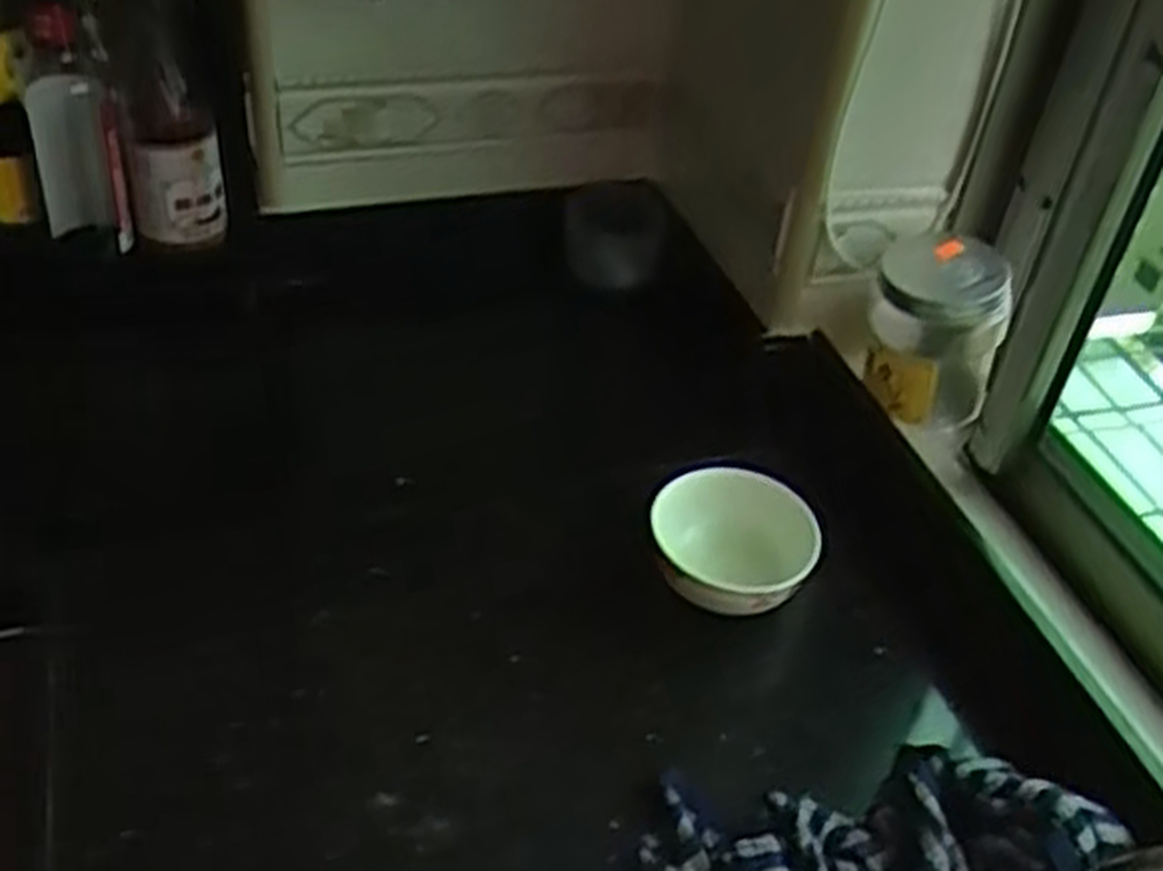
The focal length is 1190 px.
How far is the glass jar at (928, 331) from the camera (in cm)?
86.3
